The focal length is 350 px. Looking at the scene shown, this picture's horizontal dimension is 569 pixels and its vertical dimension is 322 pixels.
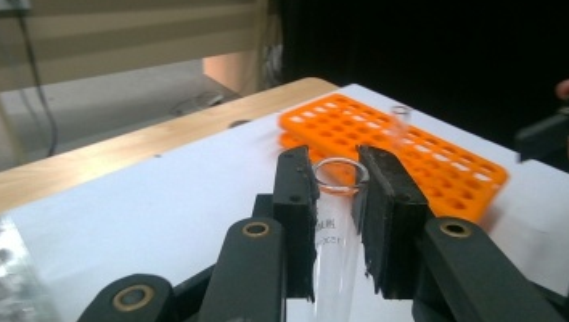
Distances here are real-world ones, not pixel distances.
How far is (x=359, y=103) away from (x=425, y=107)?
848 mm

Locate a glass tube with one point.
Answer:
(336, 243)

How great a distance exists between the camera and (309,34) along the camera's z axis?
58.07 inches

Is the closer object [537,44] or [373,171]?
[373,171]

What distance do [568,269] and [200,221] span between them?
1.174 ft

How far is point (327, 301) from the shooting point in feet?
0.338

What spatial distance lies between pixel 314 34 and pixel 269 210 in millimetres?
1493

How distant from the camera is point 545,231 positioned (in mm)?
361

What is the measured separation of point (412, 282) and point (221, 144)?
39.3 centimetres

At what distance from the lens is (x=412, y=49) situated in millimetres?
1196

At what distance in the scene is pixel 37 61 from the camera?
4.266 feet

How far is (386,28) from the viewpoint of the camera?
49.50 inches

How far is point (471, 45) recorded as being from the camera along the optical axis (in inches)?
40.45

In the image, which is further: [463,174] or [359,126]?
[359,126]

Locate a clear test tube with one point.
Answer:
(336, 219)

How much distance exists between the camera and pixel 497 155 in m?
0.476

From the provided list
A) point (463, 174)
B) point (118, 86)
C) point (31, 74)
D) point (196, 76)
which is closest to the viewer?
point (463, 174)

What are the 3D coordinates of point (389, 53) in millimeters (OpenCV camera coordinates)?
(389, -394, 1280)

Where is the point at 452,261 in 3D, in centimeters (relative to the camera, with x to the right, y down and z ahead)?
(3.1, 1.8, 6.2)
